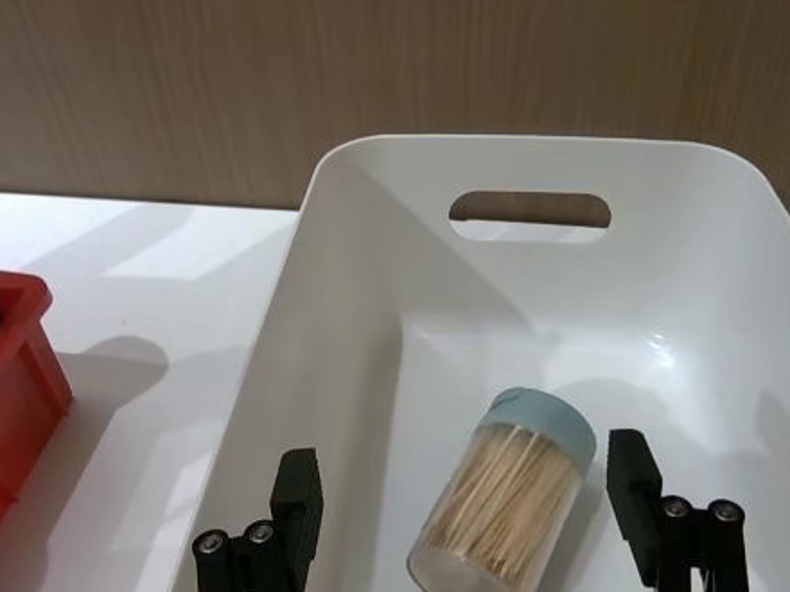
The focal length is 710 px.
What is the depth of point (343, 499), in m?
0.309
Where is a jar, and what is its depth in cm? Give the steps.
Position in the image: (507, 517)
Edge pixels: (451, 477), (560, 532)
Size in pixels = √((560 - 451)² + (532 - 477)²) = 122 px
Real size ≈ 4.6 cm
Distance from the camera = focal length · real size / size in pixels = 710 · 4.6 / 122 = 26.8 cm
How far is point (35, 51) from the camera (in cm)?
43.0
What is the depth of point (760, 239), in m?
0.298
